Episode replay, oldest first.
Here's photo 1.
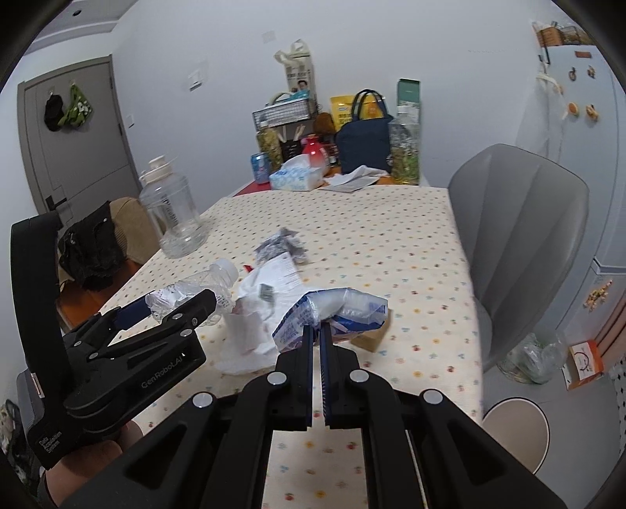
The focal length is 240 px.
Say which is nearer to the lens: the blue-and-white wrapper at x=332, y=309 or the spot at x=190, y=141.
blue-and-white wrapper at x=332, y=309

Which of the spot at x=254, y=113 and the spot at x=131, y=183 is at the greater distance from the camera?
spot at x=131, y=183

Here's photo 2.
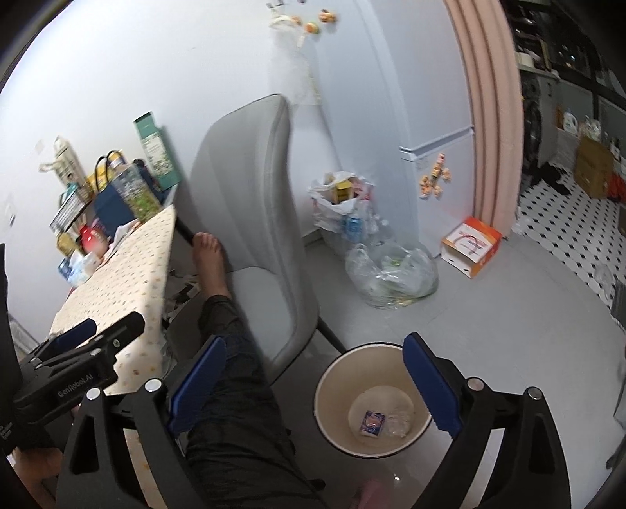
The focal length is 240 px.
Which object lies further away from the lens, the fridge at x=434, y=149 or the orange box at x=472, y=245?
orange box

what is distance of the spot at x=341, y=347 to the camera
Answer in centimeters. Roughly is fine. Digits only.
81

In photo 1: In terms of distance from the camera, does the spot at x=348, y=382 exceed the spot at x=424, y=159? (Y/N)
N.

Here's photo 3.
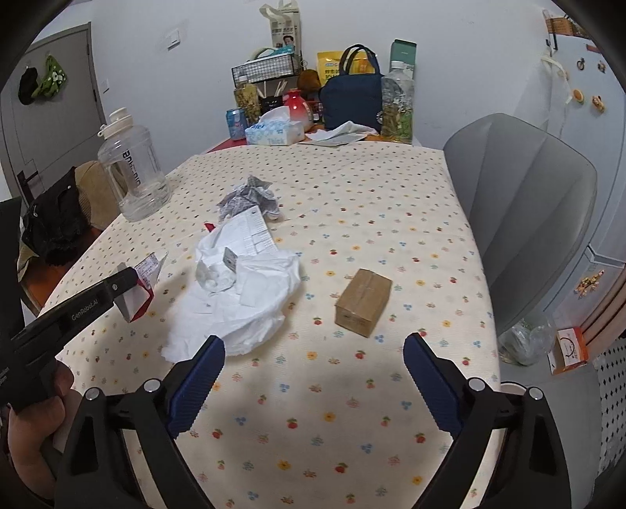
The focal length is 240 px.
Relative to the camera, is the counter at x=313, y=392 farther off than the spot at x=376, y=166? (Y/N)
N.

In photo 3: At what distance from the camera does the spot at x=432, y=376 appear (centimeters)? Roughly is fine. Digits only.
8

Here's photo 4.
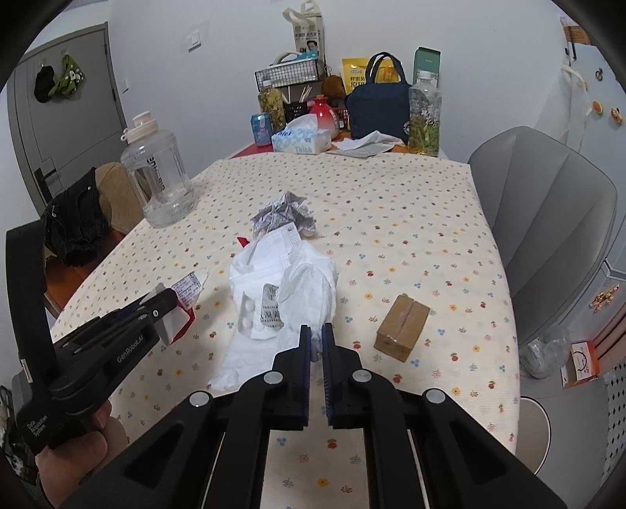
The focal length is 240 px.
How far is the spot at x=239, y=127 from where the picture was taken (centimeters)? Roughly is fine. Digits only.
101

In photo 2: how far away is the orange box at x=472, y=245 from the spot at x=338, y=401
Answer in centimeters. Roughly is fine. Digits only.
88

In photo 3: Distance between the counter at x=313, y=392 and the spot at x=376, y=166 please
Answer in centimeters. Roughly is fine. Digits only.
41

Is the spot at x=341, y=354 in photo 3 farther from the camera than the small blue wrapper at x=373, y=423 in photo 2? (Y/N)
N.

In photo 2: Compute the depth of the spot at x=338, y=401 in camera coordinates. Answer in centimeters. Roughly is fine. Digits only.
53

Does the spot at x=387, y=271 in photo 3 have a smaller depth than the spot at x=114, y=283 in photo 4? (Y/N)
Y.

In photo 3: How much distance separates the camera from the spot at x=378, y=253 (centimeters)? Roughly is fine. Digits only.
25

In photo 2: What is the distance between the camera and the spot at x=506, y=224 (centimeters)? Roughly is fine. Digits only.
87

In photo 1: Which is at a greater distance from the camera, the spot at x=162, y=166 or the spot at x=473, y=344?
spot at x=162, y=166

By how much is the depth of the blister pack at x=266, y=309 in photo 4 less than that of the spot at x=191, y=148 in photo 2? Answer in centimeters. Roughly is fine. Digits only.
67

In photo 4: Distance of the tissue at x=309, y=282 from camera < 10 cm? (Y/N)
N.

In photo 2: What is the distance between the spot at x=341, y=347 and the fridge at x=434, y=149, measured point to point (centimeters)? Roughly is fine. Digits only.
79

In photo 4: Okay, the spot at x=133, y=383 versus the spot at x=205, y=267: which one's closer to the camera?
spot at x=133, y=383

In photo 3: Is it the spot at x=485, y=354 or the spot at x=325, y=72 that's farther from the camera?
spot at x=325, y=72

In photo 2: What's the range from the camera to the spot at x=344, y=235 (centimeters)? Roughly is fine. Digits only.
102

